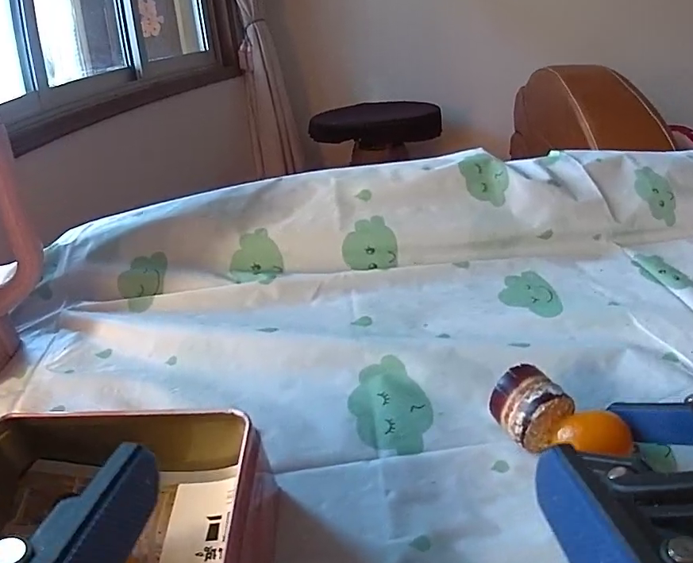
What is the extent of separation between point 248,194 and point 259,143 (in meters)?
2.028

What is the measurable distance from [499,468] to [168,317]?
25.3 centimetres

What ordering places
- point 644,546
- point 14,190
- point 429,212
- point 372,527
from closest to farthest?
point 644,546 < point 372,527 < point 14,190 < point 429,212

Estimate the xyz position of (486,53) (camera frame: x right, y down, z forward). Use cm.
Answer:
(69.9, -115.7, 218.9)

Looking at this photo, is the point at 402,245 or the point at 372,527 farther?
the point at 402,245

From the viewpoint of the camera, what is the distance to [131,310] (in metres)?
0.357

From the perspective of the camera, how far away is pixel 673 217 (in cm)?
38.9

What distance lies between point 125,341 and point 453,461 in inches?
9.76

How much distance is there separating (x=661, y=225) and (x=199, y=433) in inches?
16.72

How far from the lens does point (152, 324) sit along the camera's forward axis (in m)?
0.338

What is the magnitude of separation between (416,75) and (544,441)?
7.979ft

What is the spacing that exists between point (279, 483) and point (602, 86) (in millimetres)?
1476

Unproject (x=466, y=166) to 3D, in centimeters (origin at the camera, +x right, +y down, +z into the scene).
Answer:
(10.8, -10.5, 42.2)

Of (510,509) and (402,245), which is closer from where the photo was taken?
(510,509)

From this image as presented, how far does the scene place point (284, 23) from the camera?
7.535ft

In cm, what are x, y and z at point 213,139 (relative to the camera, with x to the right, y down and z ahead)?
(-57.0, -61.9, 198.6)

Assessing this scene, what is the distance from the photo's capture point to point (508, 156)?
7.921 feet

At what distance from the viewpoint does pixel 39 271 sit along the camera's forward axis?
1.101ft

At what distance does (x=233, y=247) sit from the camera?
0.392 meters

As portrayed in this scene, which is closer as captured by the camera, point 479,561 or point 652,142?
point 479,561

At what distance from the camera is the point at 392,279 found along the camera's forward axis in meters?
0.365

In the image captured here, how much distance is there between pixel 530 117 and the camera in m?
1.747

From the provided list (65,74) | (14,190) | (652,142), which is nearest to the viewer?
(14,190)
